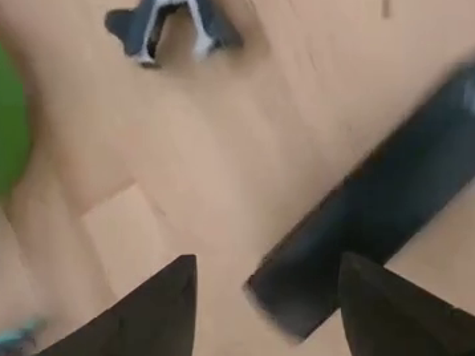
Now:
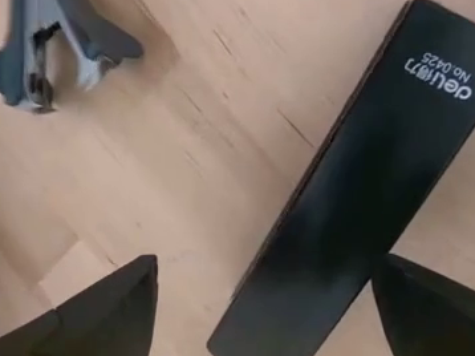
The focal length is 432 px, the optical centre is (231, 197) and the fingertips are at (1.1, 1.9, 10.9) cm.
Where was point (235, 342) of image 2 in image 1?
[265, 293]
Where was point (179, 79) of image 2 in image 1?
[265, 72]
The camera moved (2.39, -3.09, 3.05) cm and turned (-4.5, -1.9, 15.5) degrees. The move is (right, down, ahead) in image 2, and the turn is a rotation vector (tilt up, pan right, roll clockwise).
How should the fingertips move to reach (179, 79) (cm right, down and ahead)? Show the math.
Match in image 1: (265, 72)
Lens distortion: small
Corrected for the turn = (265, 72) rotated by (4.5, 1.9, -15.5) degrees = (240, 28)
Disparity in x = 240 - 179 = 61 px
Pixels from centre = 240 - 231 = 9 px
Depth = (focal length × move right - pixels from centre × move ahead) / disparity = (432 × 2.39 - 9 × 3.05) / 61 = (1032.48 - 27.45) / 61 = 1005.03 / 61 = 16.5 cm
Right of the camera = (x - centre x) × depth / focal length = (179 - 231) × 16.5 / 432 = -2.0 cm
Down from the camera = (y - centre y) × depth / focal length = (79 - 197) × 16.5 / 432 = -4.5 cm
Offset = (right, down, depth) - fingertips = (-2.0, -4.5, 16.5) - (1.1, 1.9, 10.9) = (-3.1, -6.4, 5.6) cm
Between the fingers? no
